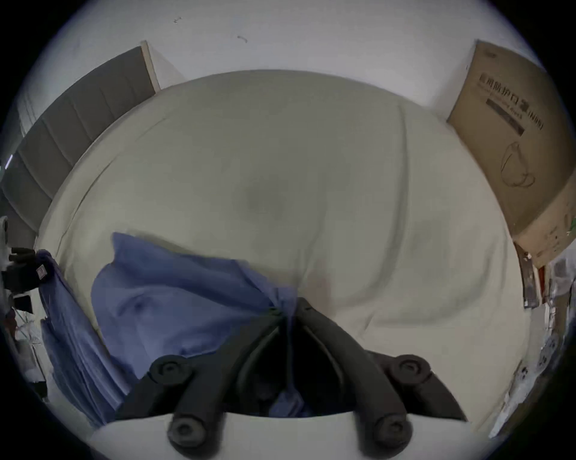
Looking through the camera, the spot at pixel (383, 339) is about 9.8 centimeters away.
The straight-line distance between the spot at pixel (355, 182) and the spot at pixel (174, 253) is 18.9 centimeters.
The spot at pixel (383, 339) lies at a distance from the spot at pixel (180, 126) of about 41.2 centimeters.
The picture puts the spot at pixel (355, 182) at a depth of 16.7 centimeters.
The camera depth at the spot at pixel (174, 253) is 12.6 centimeters.
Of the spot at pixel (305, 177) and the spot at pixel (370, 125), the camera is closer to the spot at pixel (305, 177).
